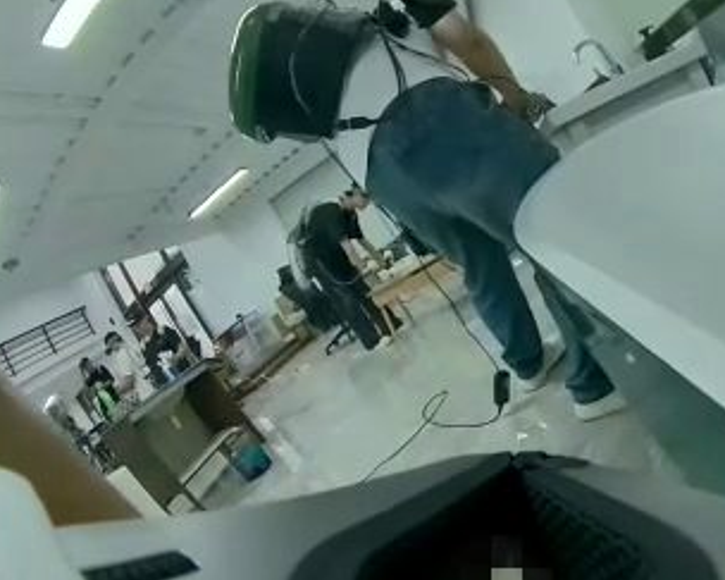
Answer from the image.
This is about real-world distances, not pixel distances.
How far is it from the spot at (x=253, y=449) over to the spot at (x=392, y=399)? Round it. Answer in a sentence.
From the spot at (x=253, y=449) to the spot at (x=392, y=399) it is 1.1 meters.
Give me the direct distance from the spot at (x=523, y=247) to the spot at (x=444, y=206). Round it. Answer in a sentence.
The straight-line distance between the spot at (x=523, y=247) and the spot at (x=444, y=206) is 0.4 meters.
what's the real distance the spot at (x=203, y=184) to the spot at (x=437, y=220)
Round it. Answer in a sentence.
The real-world distance between the spot at (x=203, y=184) and the spot at (x=437, y=220) is approximately 5.0 meters.
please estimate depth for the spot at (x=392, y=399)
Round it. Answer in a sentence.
From the look of it, the spot at (x=392, y=399) is 2.0 meters from the camera.
